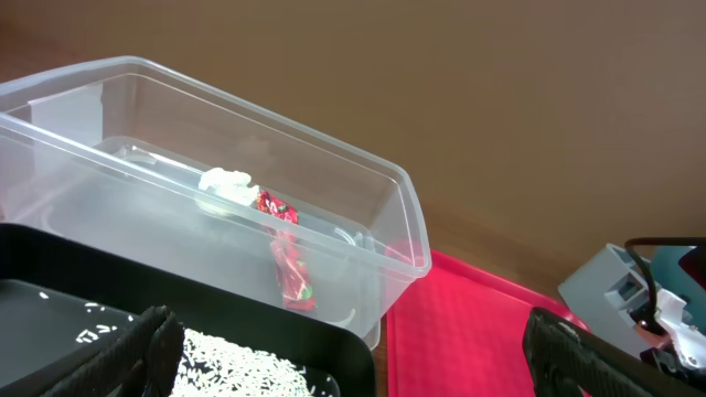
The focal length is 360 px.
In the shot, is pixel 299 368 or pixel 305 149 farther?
pixel 305 149

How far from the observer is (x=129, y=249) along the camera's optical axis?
0.902 ft

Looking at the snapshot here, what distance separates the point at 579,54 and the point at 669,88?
158 mm

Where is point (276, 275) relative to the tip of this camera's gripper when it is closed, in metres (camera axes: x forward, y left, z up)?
(0.166, 0.056, -0.021)

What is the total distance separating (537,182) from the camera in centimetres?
62.9

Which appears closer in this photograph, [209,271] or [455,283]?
[209,271]

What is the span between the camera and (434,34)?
51.9 centimetres

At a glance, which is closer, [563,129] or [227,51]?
[227,51]

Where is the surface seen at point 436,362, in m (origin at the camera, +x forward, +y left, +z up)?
(0.330, -0.076, -0.151)

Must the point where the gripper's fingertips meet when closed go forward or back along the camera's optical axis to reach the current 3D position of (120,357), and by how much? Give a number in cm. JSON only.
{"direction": "back", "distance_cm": 2.3}

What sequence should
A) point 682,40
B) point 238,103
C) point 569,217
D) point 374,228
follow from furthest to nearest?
point 569,217 → point 682,40 → point 374,228 → point 238,103

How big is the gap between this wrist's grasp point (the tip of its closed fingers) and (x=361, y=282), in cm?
17.3

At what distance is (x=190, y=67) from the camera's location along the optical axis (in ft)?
1.820

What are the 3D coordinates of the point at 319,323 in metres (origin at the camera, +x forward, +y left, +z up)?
(0.258, 0.025, -0.090)

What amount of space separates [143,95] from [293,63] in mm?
241

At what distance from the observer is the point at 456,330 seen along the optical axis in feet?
1.243

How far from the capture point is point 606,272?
0.501m

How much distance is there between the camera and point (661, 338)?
0.335m

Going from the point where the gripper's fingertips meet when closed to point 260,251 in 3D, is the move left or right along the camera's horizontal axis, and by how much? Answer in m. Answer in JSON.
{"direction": "left", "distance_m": 0.064}

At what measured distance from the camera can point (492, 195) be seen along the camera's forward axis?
0.643 meters

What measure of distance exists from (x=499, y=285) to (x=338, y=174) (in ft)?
0.871

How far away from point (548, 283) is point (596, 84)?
319mm

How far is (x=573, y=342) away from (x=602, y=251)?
21.70 inches

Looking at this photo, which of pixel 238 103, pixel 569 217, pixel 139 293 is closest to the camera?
pixel 139 293

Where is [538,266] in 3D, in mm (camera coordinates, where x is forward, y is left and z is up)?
(610, -317, -114)

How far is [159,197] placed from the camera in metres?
0.229

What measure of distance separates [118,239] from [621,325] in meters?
0.567
